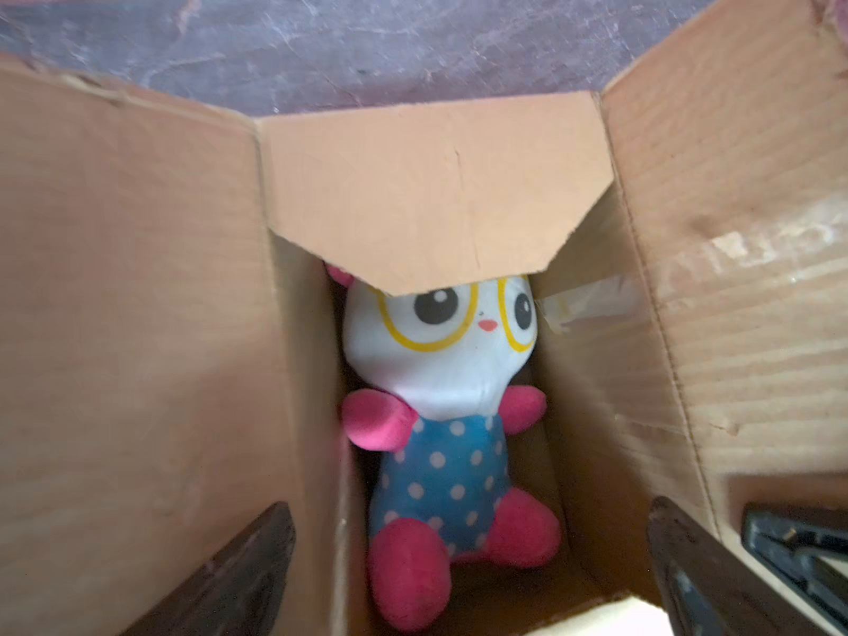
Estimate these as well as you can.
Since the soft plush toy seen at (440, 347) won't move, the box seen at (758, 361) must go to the left in the image to meet it.
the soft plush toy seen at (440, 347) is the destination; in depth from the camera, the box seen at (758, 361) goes farther
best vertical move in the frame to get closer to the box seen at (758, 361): up
